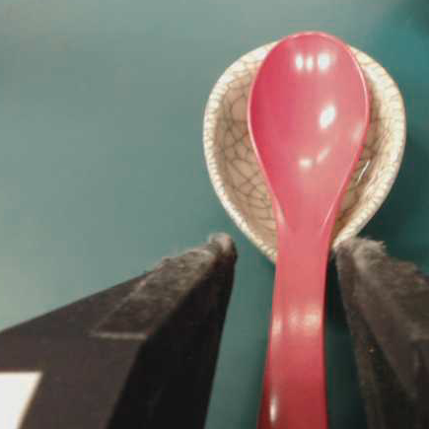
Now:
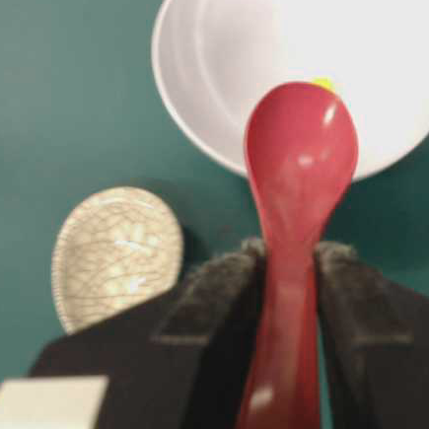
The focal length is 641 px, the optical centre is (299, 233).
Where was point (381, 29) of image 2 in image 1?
out of view
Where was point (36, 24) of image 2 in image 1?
out of view
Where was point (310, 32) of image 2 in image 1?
out of view
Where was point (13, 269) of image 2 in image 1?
[128, 177]
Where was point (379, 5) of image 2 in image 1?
out of view
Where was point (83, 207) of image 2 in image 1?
[244, 62]
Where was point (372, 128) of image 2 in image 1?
out of view
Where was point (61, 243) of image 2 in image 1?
[214, 105]
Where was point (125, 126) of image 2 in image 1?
[277, 17]
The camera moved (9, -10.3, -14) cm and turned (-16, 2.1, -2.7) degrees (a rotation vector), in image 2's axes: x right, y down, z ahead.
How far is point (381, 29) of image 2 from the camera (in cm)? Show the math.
Match in image 1: out of view, so can't triangulate
Estimated depth ≈ 37.1 cm
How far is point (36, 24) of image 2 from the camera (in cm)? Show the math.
Match in image 1: out of view, so can't triangulate
Estimated depth ≈ 40.0 cm
